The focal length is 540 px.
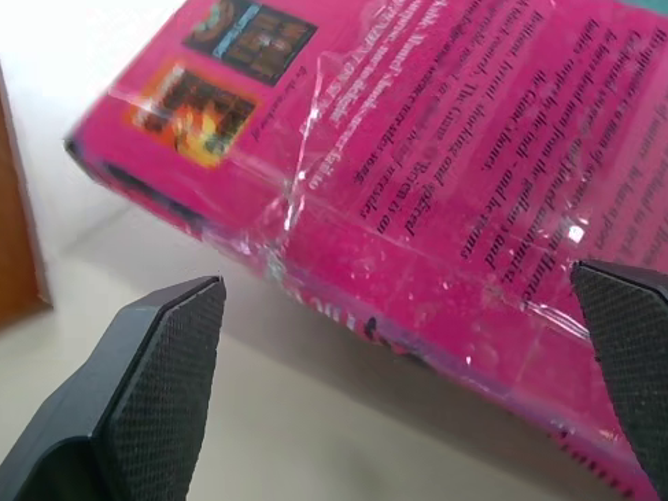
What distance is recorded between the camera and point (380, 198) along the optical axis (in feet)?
0.55

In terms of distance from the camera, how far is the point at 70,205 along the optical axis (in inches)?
9.87

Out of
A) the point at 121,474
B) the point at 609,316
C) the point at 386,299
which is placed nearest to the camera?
the point at 121,474

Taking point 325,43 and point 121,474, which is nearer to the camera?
point 121,474

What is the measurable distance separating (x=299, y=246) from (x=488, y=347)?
6.3 centimetres

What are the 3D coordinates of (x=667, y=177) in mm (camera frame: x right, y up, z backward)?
(101, 22, -160)

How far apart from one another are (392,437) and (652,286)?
110 mm

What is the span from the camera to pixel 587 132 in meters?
0.17

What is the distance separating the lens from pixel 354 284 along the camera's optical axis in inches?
6.38

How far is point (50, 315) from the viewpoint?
218 mm

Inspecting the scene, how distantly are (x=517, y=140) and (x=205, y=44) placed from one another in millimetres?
114

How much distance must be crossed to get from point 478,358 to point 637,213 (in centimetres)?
6.5

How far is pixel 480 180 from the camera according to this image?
0.548ft

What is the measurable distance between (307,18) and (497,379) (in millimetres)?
138

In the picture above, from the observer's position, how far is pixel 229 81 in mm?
188

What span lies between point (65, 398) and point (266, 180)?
0.12 metres

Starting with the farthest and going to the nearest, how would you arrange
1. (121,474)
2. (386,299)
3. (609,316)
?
(386,299), (609,316), (121,474)

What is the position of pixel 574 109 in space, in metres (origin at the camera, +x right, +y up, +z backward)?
(0.078, 0.046, -0.173)

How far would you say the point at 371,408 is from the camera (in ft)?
0.58

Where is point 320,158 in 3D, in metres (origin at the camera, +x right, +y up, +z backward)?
(-0.004, 0.030, -0.175)

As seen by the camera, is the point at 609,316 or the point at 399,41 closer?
the point at 609,316

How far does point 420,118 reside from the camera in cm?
17.6

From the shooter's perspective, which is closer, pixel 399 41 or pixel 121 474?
pixel 121 474
